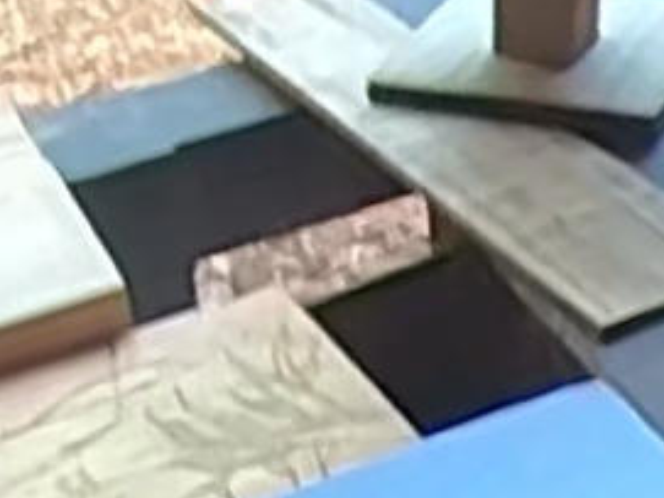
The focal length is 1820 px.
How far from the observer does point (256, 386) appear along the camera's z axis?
1.994 ft

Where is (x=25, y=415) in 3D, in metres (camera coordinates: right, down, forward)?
(-0.102, 0.055, 0.608)

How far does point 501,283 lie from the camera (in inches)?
26.05

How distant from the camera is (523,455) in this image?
1.832ft

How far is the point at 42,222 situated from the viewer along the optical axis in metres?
0.667

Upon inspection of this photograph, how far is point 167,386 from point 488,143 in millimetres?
183

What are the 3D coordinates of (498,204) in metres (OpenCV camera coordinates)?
(0.062, -0.016, 0.680)

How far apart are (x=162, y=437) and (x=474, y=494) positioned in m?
0.107

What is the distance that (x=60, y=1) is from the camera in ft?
7.513

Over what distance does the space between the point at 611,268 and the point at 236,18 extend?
10.24 inches

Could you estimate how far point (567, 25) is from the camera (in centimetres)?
74.4

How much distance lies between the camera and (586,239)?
25.77 inches

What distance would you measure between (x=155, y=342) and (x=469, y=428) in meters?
0.122

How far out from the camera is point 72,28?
2234 mm

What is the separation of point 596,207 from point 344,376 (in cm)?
13.0

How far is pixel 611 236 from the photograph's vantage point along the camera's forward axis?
657mm

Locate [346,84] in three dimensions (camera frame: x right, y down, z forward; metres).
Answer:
(0.006, -0.068, 0.759)

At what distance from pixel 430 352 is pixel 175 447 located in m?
0.097
